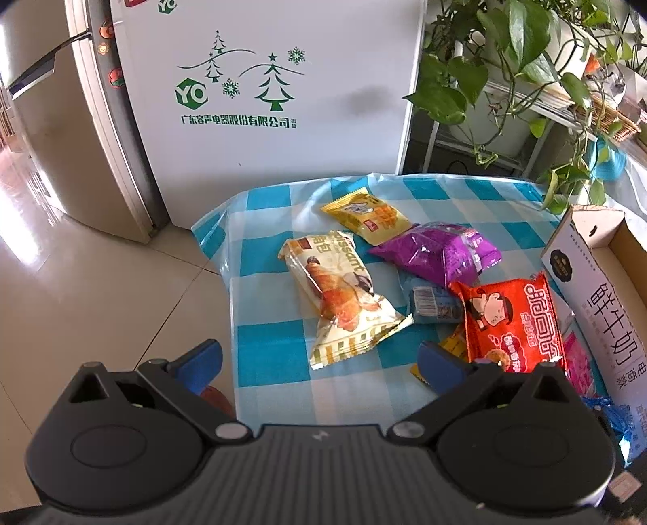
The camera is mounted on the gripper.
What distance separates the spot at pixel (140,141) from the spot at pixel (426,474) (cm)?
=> 72.6 cm.
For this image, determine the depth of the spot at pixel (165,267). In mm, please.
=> 658 mm.
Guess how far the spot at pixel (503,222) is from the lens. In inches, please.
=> 14.0 in.
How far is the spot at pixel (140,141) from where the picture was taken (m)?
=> 0.540 m.
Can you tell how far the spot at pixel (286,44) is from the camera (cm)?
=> 30.3 cm.
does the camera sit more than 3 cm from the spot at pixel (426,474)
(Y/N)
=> Y.
